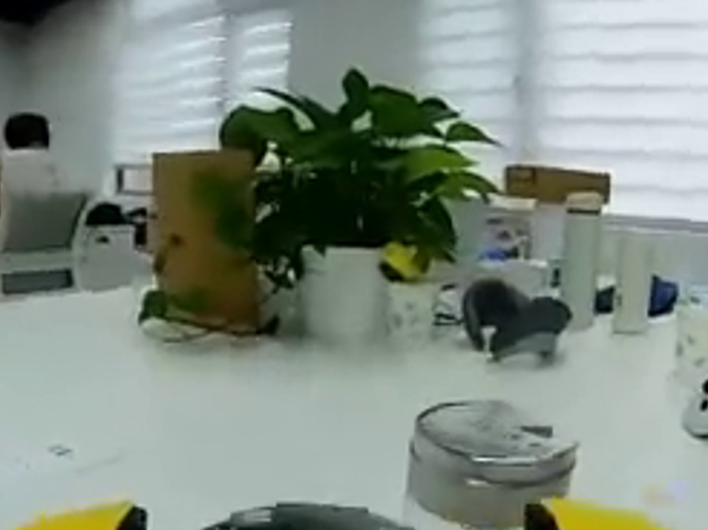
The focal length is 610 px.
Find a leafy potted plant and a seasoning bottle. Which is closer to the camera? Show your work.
Leafy potted plant: pixel (364, 177), depth ≈ 76.0 cm
Seasoning bottle: pixel (484, 459), depth ≈ 16.3 cm
Depths: 16.3 < 76.0
Answer: seasoning bottle
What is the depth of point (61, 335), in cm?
72.9
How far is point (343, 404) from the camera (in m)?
0.556
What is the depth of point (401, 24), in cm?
265.3
